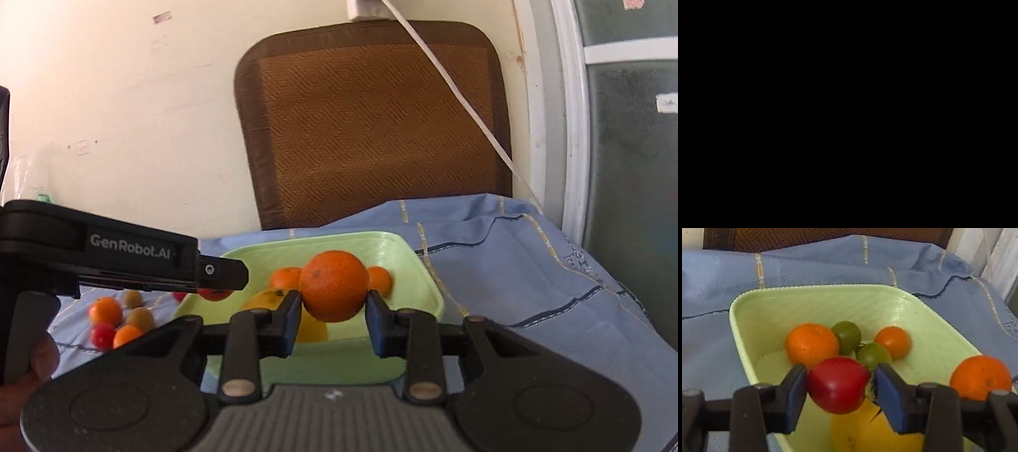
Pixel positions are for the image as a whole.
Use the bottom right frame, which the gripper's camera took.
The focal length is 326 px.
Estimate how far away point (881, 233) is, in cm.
44.7
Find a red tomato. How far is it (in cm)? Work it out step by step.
Location: (838, 384)
Edges: (828, 412), (844, 356)
Size in the image = √((844 − 828)² + (412 − 356)²) = 58 px
Real size ≈ 2.8 cm
Depth = focal length × real size / size in the image = 326 × 2.8 / 58 = 15.7 cm
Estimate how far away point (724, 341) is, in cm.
25.5
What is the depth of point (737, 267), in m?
0.317
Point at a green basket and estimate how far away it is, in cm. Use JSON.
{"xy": [759, 300], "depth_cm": 23.9}
